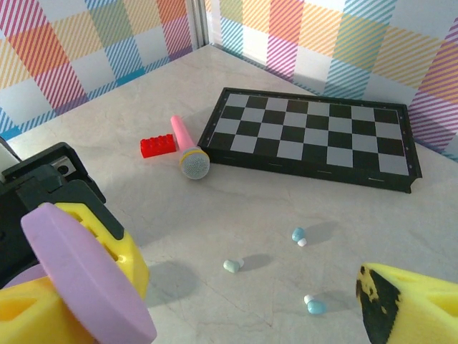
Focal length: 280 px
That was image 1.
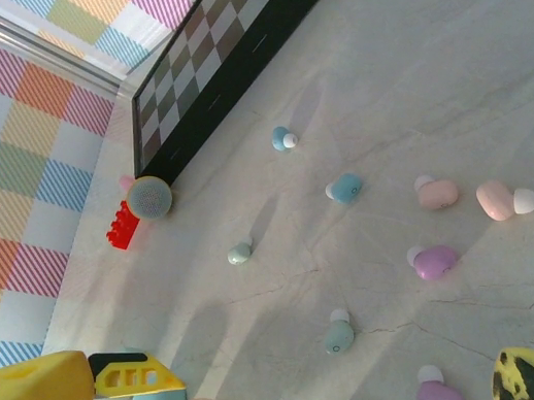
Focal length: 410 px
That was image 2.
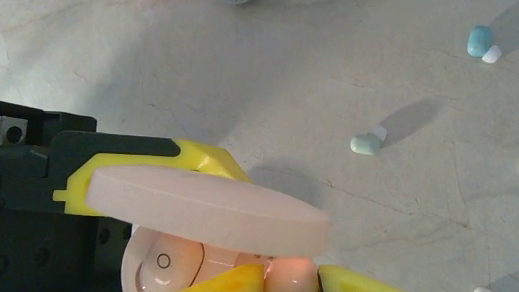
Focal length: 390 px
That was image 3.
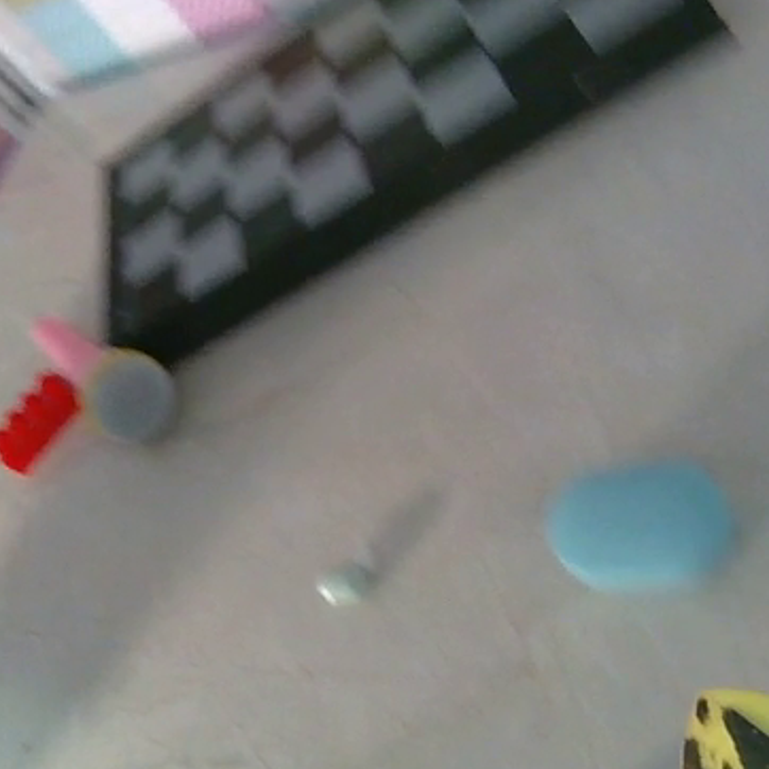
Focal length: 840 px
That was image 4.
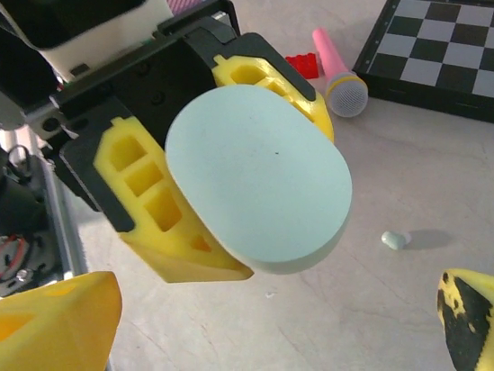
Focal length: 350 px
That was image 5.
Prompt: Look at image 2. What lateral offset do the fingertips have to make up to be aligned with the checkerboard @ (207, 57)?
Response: left by 8.8 cm

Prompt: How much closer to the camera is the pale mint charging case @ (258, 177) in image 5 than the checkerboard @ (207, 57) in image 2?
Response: 35.3 cm

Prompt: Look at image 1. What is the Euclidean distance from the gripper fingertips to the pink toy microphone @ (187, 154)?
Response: around 38.5 cm

